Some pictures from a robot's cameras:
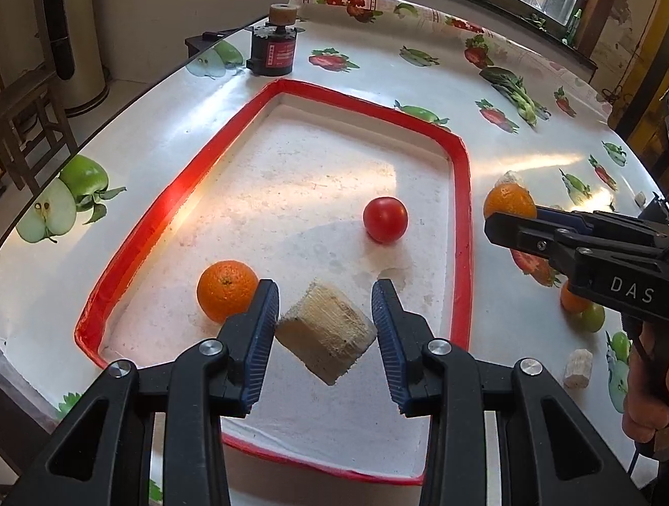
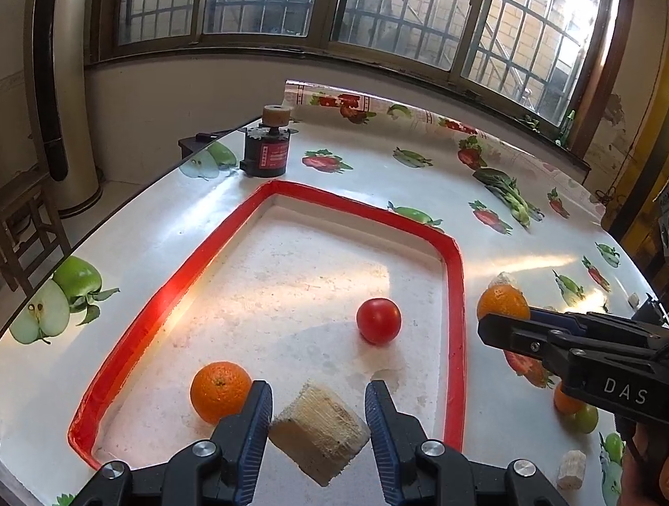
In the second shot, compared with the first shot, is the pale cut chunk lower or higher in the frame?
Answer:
Lower.
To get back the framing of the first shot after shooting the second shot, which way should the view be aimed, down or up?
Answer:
Down.
